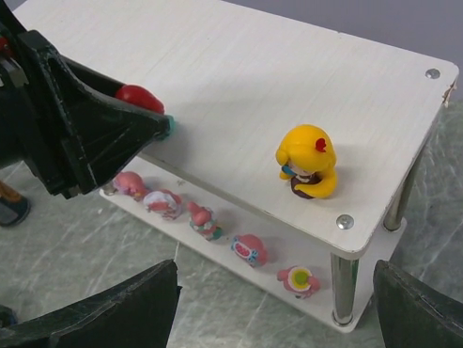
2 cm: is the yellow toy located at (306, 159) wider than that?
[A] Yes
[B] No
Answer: [A] Yes
